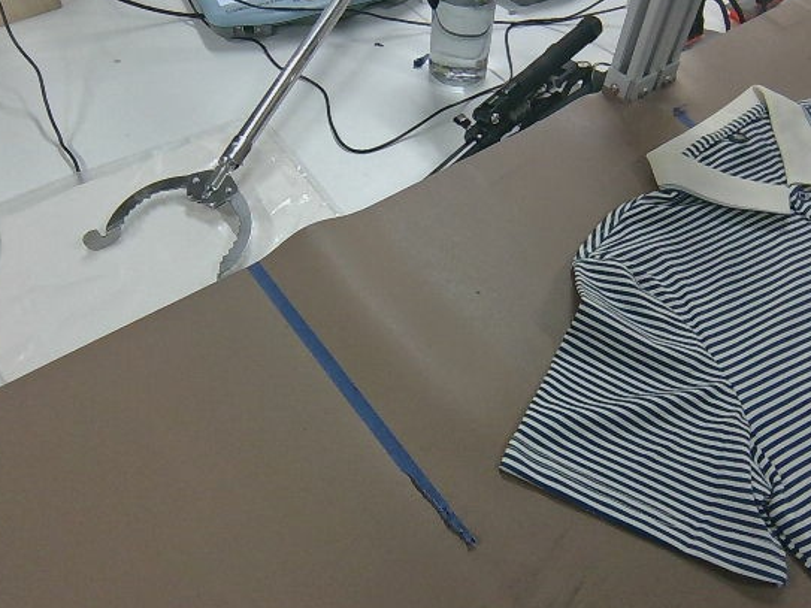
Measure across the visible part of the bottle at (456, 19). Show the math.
Physical size: about 6.8 cm
Edges: (432, 19), (493, 19)
Apparent size = 493 - 432 = 61 px
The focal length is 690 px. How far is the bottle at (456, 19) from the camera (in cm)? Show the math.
Depth = focal length * physical size / apparent size = 690 * 6.8 / 61 = 76.9 cm
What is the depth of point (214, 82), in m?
0.811
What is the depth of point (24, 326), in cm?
60.4
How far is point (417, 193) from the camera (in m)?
0.562
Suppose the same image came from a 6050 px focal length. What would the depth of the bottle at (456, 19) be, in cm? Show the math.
Depth = focal length * physical size / apparent size = 6050 * 6.8 / 61 = 674.4 cm
